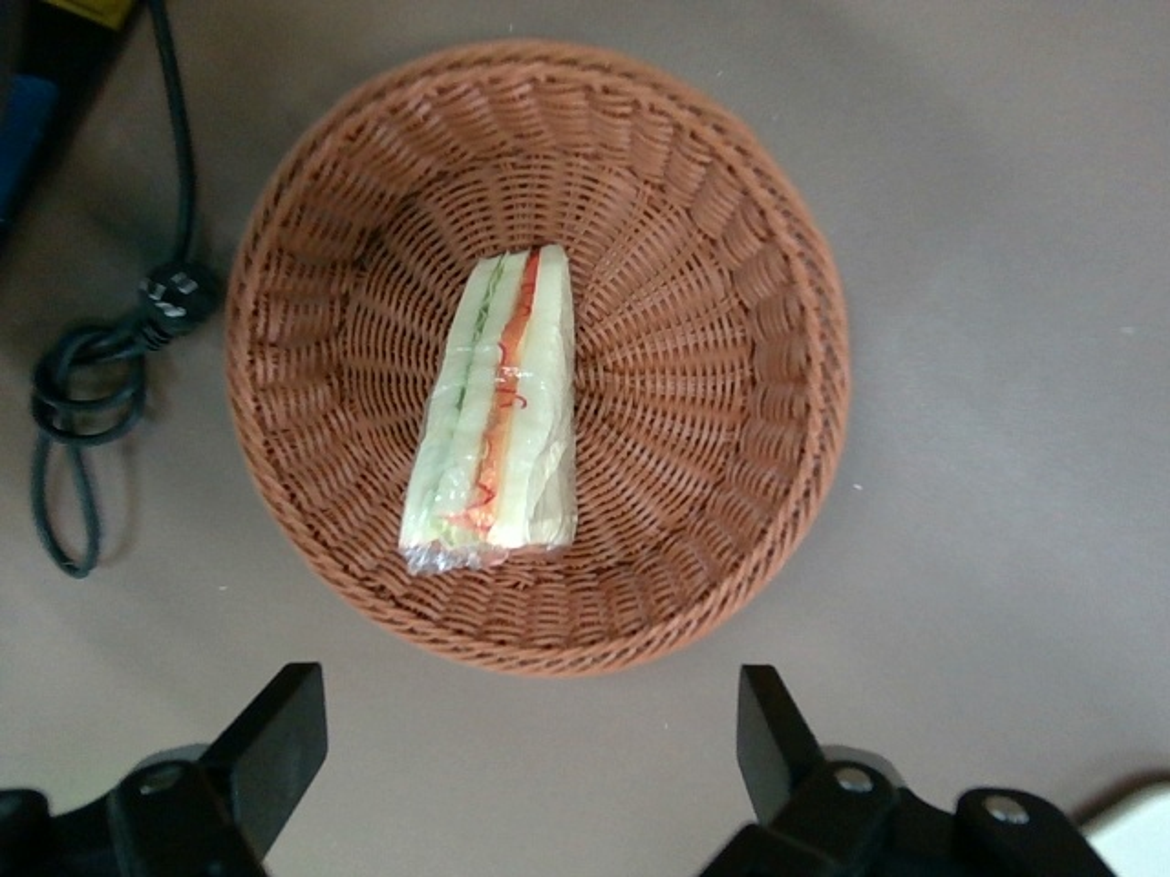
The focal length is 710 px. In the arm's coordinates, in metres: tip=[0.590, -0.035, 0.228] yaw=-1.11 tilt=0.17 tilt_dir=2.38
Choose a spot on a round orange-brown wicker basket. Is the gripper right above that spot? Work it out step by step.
Round orange-brown wicker basket: at (768, 329)
Spot straight below the gripper: (628, 460)
Offset right in the picture: about 0.067 m
Offset up in the picture: about 0.067 m
Picture right, in the arm's axes = (cos(yaw), sin(yaw)) = (cos(-1.11), sin(-1.11)) = (0.445, -0.896)
Picture up, in the arm's axes = (-sin(yaw), cos(yaw)) = (0.896, 0.445)
Move = offset right * picture right + offset up * picture up = 0.067 * (0.445, -0.896) + 0.067 * (0.896, 0.445) = (0.090, -0.030) m
Target = tip + move = (0.590, -0.035) + (0.090, -0.030) = (0.680, -0.065) m
Distance to move = sqrt(0.090^2 + (-0.030)^2) = 0.095 m
Lined up (within 0.02 m)? 0.095 >= 0.02, so no
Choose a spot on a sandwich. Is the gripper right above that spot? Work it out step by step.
Sandwich: at (494, 412)
Spot straight below the gripper: (628, 460)
Offset right in the picture: about -0.046 m
Offset up in the picture: about 0.038 m
Picture right, in the arm's axes = (cos(yaw), sin(yaw)) = (cos(-1.11), sin(-1.11)) = (0.445, -0.896)
Picture up, in the arm's axes = (-sin(yaw), cos(yaw)) = (0.896, 0.445)
Move = offset right * picture right + offset up * picture up = -0.046 * (0.445, -0.896) + 0.038 * (0.896, 0.445) = (0.014, 0.058) m
Target = tip + move = (0.590, -0.035) + (0.014, 0.058) = (0.604, 0.023) m
Distance to move = sqrt(0.014^2 + 0.058^2) = 0.060 m
Lined up (within 0.02 m)? 0.060 >= 0.02, so no
